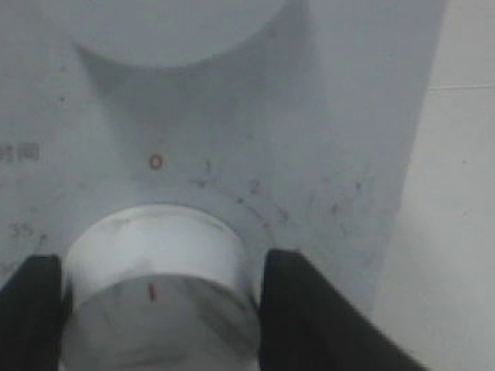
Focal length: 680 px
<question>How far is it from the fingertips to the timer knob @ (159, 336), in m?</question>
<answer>0.006 metres</answer>
